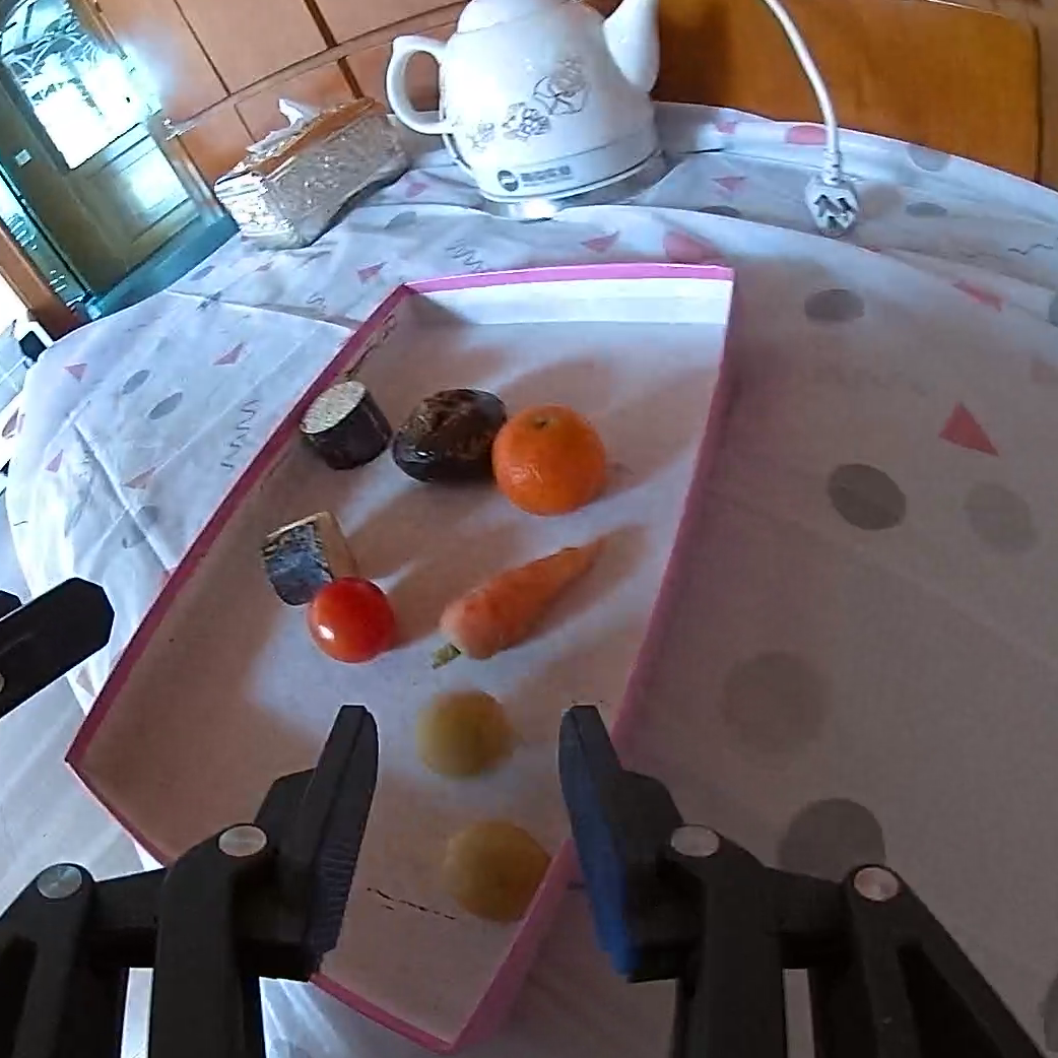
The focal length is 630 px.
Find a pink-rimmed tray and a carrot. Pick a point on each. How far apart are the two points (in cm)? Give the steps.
Pink-rimmed tray: at (633, 525), depth ≈ 21.0 cm
Carrot: at (518, 605), depth ≈ 19.0 cm
Difference across the image ≈ 4.9 cm
Depth difference = 21.0 - 19.0 = 2.0 cm
Total distance = √(difference across the image² + depth difference²) = √(4.9² + 2.0²) = 5.3 cm
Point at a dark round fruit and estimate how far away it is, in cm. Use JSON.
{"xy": [447, 435], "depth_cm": 23.6}
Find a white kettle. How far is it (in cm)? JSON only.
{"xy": [540, 102], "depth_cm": 32.3}
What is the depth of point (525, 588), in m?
0.19
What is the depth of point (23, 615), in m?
0.12
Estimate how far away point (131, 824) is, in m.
0.18
